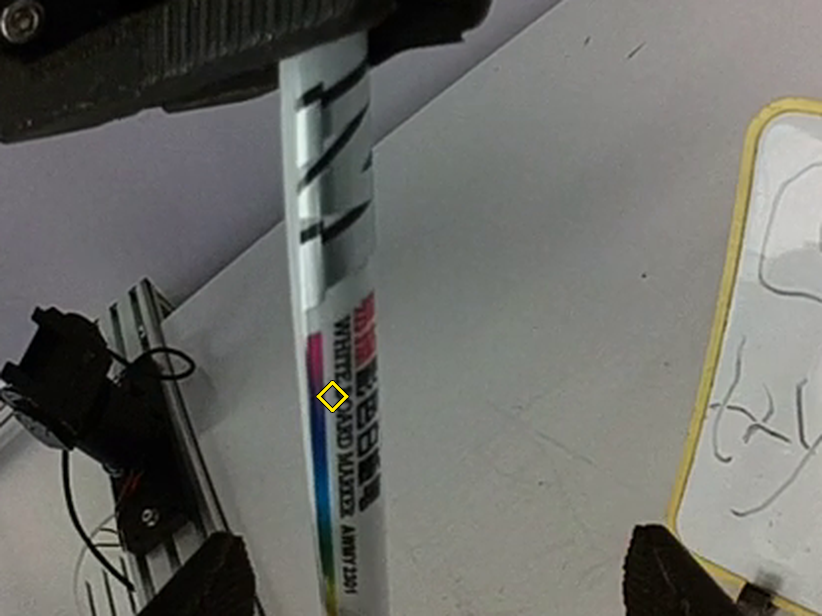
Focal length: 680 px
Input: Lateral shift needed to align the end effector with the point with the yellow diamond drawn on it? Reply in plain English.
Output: The left/right displacement of the point with the yellow diamond drawn on it relative to the tool tip is 0.6 in to the left.
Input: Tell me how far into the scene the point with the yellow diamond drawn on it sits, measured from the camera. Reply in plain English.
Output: The estimated depth of the point with the yellow diamond drawn on it from the camera is 3.1 in.
